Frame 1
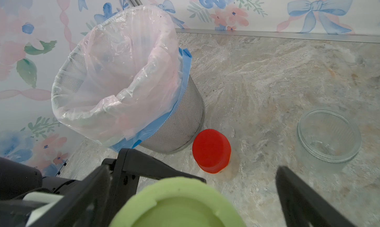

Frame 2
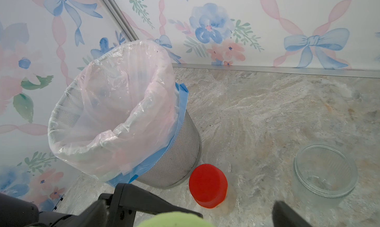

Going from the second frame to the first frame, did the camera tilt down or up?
Down.
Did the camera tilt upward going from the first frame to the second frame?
Yes.
